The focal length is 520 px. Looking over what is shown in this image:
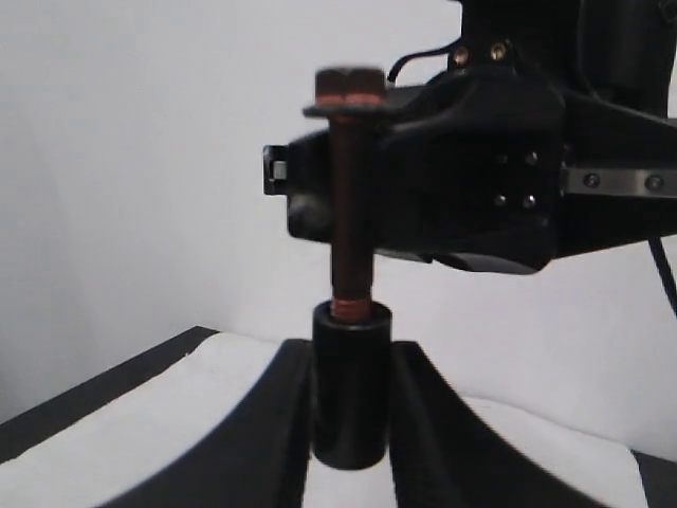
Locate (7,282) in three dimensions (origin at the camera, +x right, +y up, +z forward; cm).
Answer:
(-62.3, -9.5, 99.2)

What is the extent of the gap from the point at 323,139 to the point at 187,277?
0.77 m

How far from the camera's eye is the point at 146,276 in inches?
34.36

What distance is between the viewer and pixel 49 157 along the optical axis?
0.87 metres

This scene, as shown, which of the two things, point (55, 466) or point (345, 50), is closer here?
point (55, 466)

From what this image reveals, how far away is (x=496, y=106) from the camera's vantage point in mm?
138

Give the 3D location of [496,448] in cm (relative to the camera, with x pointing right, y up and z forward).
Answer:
(2.2, -3.1, 7.5)

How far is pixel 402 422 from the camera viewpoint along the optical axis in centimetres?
9.6

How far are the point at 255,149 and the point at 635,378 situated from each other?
554 mm

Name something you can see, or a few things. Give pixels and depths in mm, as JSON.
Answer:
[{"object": "rust-brown hex-head bolt", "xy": [349, 254], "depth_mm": 108}, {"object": "short black cylindrical sleeve", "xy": [349, 386], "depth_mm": 107}]

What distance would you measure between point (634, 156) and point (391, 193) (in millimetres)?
85

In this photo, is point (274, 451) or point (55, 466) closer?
point (274, 451)

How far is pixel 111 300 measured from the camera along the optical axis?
0.92 meters

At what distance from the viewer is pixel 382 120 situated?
10.7 cm

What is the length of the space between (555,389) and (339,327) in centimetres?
64.4

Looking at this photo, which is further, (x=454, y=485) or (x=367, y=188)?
(x=367, y=188)

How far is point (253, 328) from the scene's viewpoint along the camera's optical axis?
0.82 metres

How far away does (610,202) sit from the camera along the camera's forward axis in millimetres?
160
